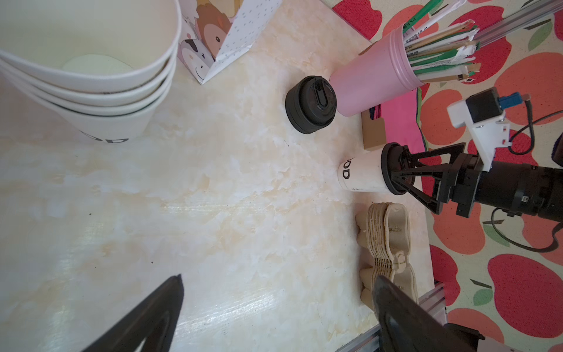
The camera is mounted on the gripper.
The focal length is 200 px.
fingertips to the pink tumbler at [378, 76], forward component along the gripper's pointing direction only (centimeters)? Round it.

34

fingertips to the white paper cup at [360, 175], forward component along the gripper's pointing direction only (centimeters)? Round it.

27

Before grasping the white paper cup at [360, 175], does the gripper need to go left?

No

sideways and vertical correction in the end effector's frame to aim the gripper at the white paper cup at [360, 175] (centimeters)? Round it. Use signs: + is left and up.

(-16, -8)

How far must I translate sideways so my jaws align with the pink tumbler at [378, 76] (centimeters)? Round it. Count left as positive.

-19

